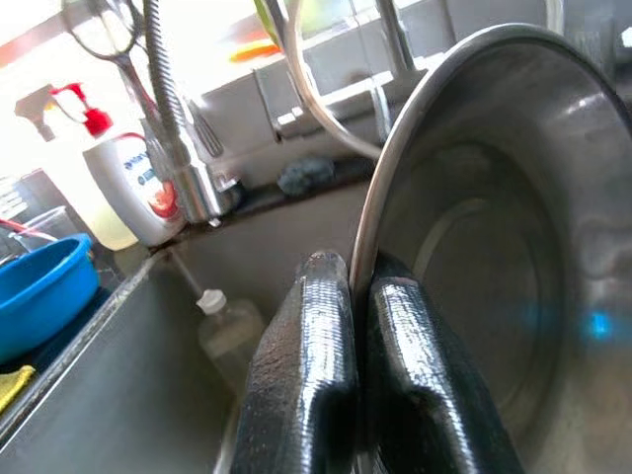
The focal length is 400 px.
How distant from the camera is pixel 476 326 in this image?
0.488 ft

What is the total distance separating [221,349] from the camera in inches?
17.89

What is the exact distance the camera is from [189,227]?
0.485 m

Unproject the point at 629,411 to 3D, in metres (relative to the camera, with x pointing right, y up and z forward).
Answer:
(0.124, -0.071, 0.156)

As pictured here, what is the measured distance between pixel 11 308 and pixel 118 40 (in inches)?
11.51

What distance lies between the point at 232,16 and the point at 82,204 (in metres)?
0.297

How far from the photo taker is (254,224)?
0.459 m

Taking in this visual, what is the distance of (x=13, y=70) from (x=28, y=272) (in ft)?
0.823

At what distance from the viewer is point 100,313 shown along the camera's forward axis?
0.378 meters

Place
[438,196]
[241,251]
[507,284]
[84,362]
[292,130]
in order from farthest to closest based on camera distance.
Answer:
[241,251] → [292,130] → [84,362] → [507,284] → [438,196]

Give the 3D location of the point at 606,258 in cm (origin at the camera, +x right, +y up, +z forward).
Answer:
(12.6, -1.0, 17.1)

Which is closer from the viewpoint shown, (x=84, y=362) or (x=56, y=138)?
(x=84, y=362)

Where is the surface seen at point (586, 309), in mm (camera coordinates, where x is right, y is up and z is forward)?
(117, -33, 171)

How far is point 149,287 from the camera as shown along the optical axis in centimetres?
43.5

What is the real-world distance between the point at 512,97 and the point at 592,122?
4.5 cm

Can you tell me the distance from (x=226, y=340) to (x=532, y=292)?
36.1 centimetres

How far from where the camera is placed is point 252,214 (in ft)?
1.471

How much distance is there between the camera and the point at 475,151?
5.74 inches

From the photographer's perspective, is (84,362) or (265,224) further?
(265,224)

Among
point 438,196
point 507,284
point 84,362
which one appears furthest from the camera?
point 84,362

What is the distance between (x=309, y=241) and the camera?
0.460 metres

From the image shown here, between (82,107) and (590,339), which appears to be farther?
(82,107)
